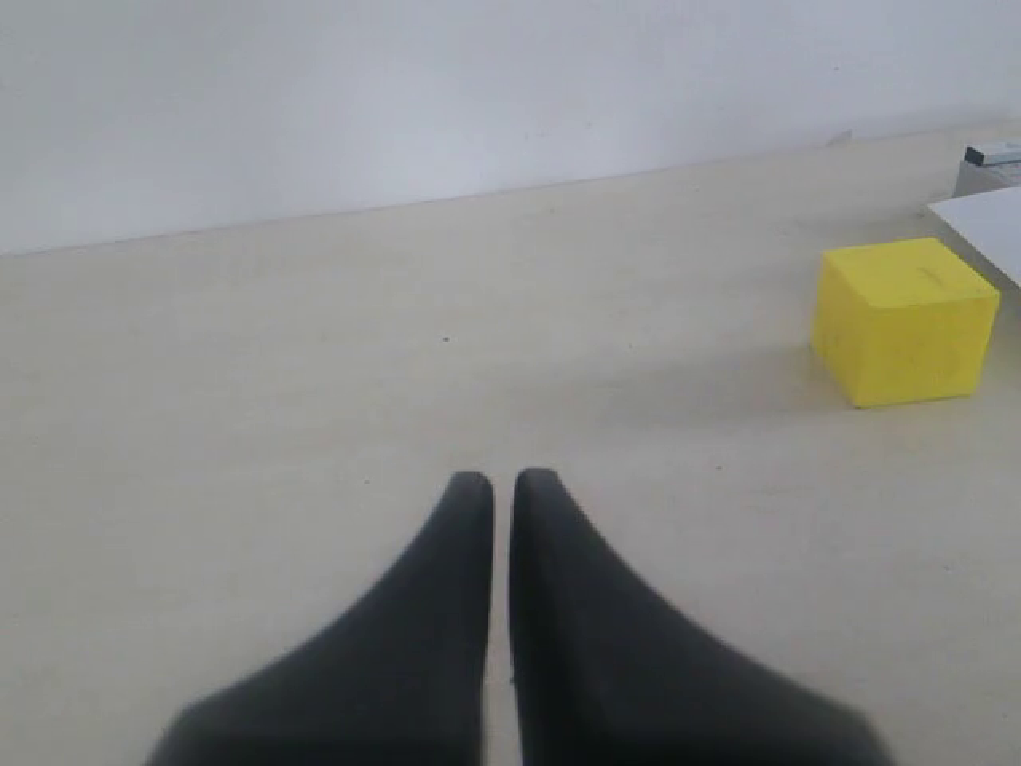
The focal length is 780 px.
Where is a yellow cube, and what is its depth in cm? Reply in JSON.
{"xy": [905, 319], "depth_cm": 37.0}
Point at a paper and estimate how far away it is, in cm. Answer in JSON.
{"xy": [988, 224], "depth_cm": 47.4}
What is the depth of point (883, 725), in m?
0.264
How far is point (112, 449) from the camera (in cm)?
42.4
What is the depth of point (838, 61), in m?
0.644
